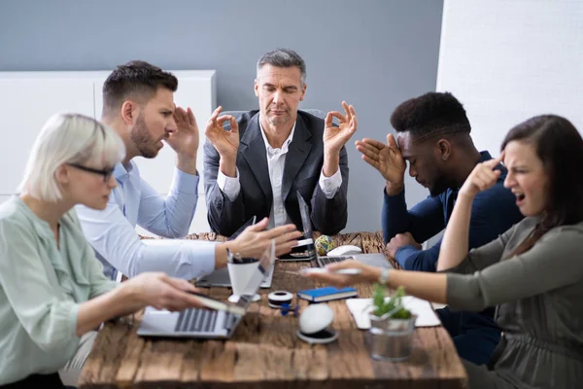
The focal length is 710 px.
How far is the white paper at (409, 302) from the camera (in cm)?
199.0
